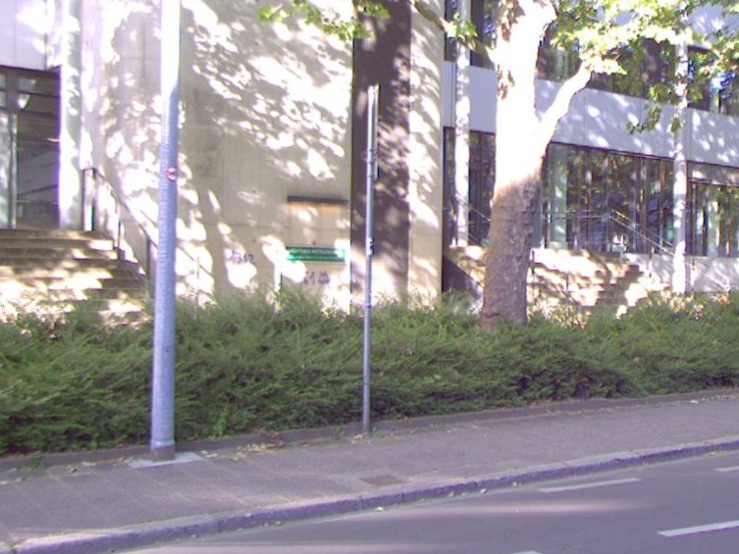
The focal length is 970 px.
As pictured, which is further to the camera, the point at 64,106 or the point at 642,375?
the point at 64,106

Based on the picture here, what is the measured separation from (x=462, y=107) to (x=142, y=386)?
13923 millimetres

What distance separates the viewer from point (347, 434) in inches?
366

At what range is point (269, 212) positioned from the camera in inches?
704

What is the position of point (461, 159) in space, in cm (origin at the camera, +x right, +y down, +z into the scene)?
(207, -250, 2138)

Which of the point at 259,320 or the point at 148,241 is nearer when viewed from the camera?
the point at 259,320

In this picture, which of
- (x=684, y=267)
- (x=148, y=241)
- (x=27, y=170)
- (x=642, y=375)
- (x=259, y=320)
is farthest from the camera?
(x=684, y=267)

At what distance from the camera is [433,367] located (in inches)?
407

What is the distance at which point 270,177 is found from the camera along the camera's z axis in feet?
58.7

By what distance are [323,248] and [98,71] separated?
191 inches

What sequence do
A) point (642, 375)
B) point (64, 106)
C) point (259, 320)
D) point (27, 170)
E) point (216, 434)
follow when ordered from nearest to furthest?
point (216, 434)
point (259, 320)
point (642, 375)
point (64, 106)
point (27, 170)

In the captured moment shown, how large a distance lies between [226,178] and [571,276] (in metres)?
7.97

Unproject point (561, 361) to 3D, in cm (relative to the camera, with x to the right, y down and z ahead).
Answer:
(221, 93, 1094)

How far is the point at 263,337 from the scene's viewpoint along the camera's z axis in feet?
32.5

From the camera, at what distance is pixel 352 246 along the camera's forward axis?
18.8m

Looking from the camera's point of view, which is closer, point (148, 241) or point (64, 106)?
point (148, 241)

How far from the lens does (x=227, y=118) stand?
1745 cm

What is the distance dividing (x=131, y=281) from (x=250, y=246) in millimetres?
2612

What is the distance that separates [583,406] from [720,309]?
4.99 m

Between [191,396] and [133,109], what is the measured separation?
9175 mm

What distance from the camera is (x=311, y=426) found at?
30.2 ft

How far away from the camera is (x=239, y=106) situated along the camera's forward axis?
1758 centimetres

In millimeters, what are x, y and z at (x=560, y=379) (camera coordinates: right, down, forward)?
(2239, 1162, 11189)
